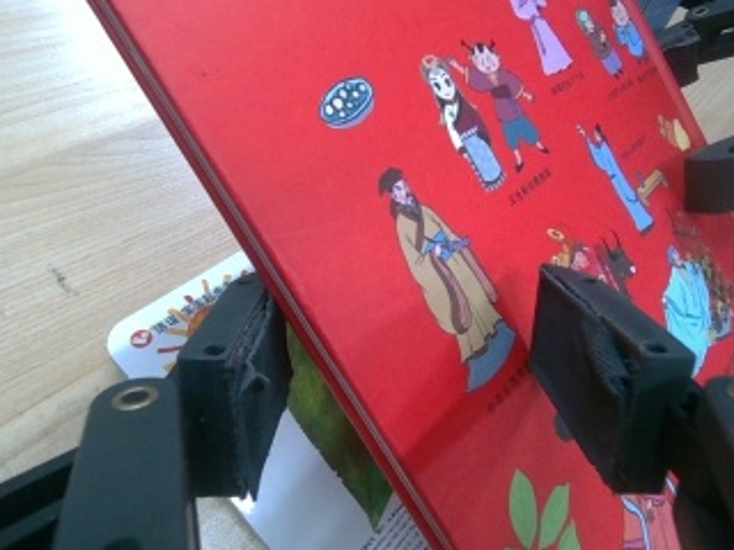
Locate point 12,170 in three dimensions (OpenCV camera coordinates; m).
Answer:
(-0.154, -0.045, 0.212)

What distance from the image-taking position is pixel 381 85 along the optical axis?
0.09 metres

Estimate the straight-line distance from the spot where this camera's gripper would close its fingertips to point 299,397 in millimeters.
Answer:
69

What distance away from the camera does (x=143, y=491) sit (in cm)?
4.9

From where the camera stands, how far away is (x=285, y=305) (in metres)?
0.08

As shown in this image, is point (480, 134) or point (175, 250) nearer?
point (480, 134)

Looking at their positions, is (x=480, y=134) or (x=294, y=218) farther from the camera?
(x=480, y=134)

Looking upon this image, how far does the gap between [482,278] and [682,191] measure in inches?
4.41

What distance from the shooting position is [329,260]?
0.08 metres

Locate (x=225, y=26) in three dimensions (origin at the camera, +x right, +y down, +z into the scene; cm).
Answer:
(-2.3, -4.0, 7.9)

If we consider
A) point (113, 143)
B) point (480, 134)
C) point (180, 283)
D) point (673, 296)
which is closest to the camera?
point (480, 134)

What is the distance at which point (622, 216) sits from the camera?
13.5 centimetres

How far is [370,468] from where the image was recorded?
156 millimetres

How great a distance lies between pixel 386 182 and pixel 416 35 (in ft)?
0.11

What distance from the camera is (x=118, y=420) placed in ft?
0.20

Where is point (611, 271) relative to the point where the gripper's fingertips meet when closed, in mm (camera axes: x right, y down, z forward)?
(53, -8, 11)

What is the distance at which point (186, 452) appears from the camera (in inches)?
2.30

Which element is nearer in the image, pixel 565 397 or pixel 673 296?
pixel 565 397

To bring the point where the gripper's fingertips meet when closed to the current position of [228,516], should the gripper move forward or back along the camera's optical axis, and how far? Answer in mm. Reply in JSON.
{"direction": "forward", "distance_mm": 27}

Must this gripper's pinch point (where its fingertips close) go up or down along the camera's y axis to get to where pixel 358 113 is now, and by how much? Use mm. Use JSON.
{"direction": "up", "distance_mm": 37}

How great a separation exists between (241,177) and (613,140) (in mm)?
115

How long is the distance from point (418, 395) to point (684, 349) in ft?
0.13

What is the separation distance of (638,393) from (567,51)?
4.36 inches

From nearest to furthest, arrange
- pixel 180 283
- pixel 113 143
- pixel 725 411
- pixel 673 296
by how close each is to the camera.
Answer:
1. pixel 725 411
2. pixel 673 296
3. pixel 180 283
4. pixel 113 143

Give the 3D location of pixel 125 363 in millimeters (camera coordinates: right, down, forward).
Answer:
(-81, 30, 165)

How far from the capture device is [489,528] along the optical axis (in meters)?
0.09
